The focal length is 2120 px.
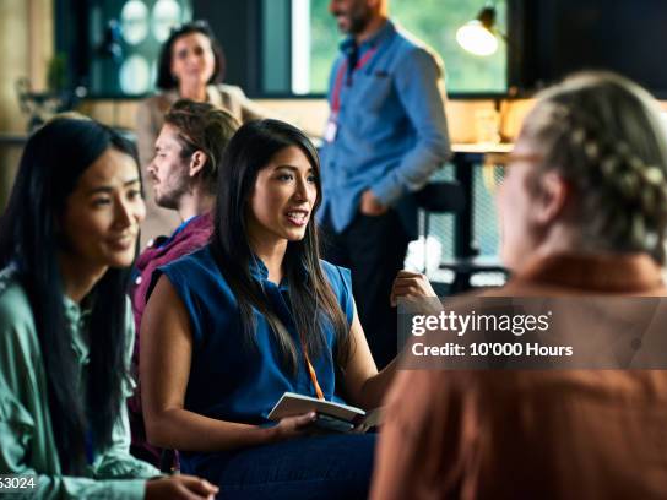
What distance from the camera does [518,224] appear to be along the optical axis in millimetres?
1967

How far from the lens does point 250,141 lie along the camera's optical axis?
416 cm

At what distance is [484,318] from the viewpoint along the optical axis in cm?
228

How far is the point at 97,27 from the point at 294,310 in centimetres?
1034

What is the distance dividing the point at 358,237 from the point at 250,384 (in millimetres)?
4341

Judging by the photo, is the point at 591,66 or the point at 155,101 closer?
the point at 155,101

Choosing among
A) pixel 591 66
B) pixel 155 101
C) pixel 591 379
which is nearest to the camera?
pixel 591 379

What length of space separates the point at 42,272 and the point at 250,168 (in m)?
1.38

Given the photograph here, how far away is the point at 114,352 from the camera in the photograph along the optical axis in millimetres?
3059

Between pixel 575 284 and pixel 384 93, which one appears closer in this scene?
pixel 575 284

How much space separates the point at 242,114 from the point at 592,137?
6327 mm

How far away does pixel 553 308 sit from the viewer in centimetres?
201

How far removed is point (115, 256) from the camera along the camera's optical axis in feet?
9.56

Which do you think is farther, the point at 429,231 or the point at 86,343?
the point at 429,231

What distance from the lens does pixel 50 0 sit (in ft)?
46.4

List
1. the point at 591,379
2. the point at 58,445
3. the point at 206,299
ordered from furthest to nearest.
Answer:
1. the point at 206,299
2. the point at 58,445
3. the point at 591,379

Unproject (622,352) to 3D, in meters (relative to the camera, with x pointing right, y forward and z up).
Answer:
(0.29, 2.11, -0.10)

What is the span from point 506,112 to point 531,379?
31.8ft

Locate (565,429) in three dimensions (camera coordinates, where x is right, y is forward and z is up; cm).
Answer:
(21, 190, -16)

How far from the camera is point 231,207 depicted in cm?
409

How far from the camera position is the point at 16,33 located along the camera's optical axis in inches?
555

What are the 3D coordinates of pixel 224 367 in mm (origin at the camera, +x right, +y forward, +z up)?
(-198, 3864, -213)

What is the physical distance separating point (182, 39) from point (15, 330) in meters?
5.60
